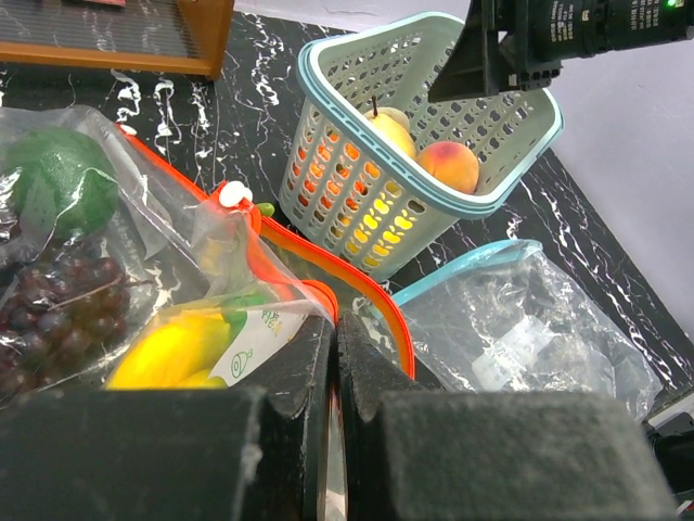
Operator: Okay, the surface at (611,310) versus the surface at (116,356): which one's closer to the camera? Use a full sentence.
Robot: Between the surface at (611,310) and the surface at (116,356), the one that comes first in depth is the surface at (116,356).
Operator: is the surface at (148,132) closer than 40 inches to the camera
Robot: yes
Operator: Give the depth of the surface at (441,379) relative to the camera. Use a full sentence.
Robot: The z-distance from the camera to the surface at (441,379) is 16.3 inches.
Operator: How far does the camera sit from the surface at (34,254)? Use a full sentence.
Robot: The distance from the camera to the surface at (34,254) comes out to 10.2 inches.
